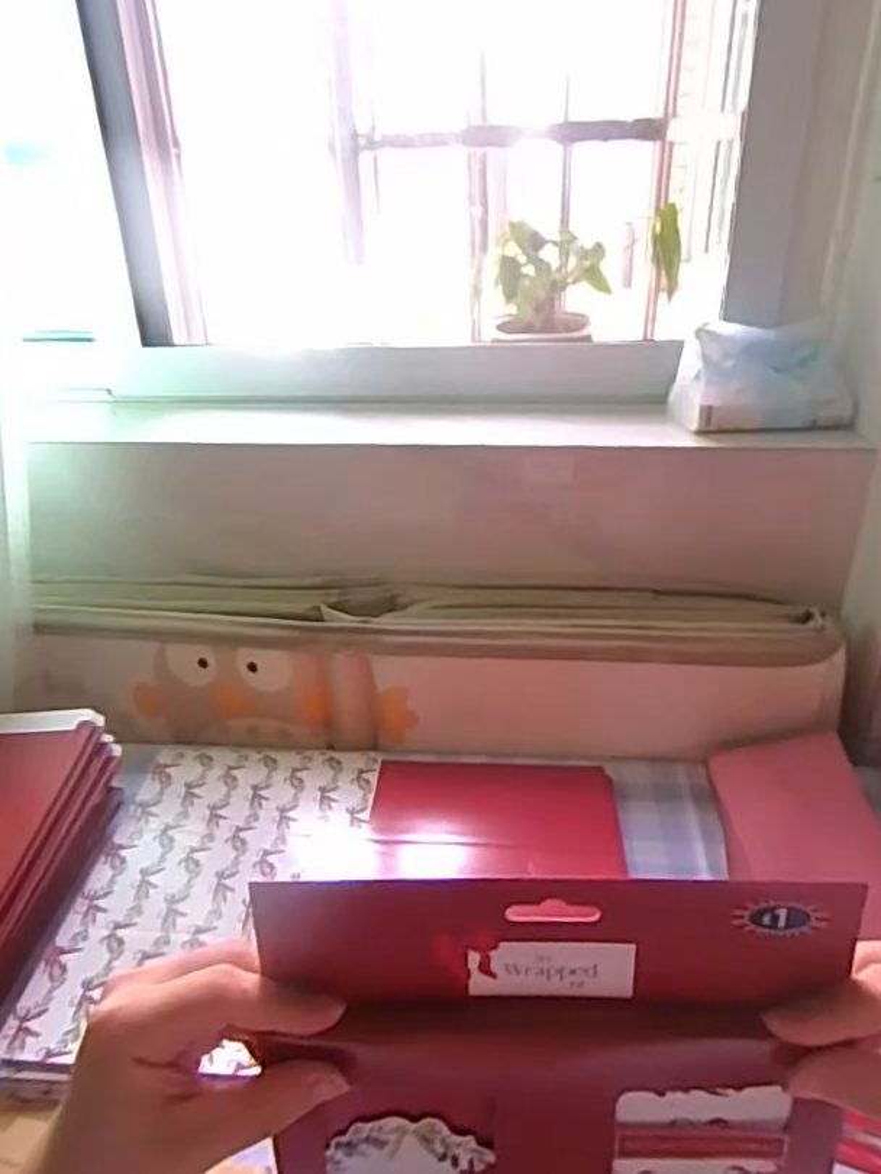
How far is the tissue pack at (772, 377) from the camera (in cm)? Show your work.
Edge pixels: (668, 396), (853, 396)
Actual size ≈ 15.6 cm
Size in pixels = 853 - 668 = 185 px
Focal length ≈ 830 px
Depth = focal length * actual size / size in pixels = 830 * 15.6 / 185 = 70.0 cm
